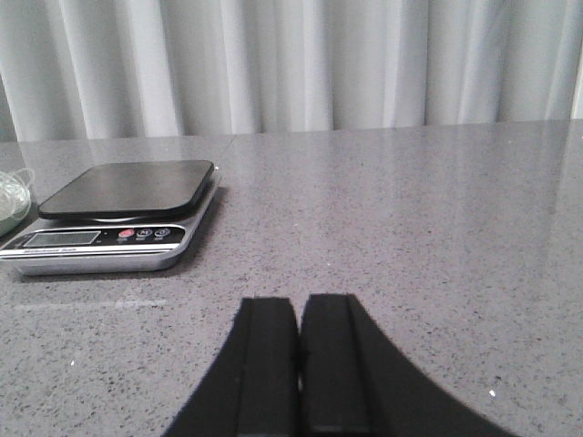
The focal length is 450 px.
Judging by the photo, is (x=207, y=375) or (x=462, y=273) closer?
(x=207, y=375)

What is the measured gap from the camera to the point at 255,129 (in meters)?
0.800

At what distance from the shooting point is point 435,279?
319 mm

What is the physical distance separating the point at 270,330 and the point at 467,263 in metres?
0.281

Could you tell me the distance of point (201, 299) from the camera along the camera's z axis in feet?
1.017

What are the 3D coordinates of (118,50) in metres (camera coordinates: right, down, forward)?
(-0.292, -0.271, 0.777)

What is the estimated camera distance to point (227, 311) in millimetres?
296

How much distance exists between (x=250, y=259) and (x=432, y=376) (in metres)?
0.170

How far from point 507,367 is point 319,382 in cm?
19.9

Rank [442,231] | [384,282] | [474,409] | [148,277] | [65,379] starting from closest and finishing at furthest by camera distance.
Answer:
1. [474,409]
2. [65,379]
3. [384,282]
4. [148,277]
5. [442,231]

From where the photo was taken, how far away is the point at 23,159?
2.299 feet

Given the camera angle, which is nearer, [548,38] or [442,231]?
[442,231]

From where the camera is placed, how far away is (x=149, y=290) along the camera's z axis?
32.5 cm

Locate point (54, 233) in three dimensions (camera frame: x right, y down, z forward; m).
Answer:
(-0.194, 0.021, 0.374)

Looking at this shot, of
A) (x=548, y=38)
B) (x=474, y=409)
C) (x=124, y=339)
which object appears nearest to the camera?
(x=474, y=409)

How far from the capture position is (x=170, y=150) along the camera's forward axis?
2.317 feet

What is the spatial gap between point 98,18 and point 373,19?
452 millimetres

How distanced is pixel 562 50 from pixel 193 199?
0.663m

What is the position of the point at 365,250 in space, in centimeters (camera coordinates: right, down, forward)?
(6.3, 3.5, 36.4)

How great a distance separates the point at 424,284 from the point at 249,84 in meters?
0.551

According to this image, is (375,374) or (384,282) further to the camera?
(384,282)

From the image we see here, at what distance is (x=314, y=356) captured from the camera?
0.086 metres

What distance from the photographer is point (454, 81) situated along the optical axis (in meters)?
0.755
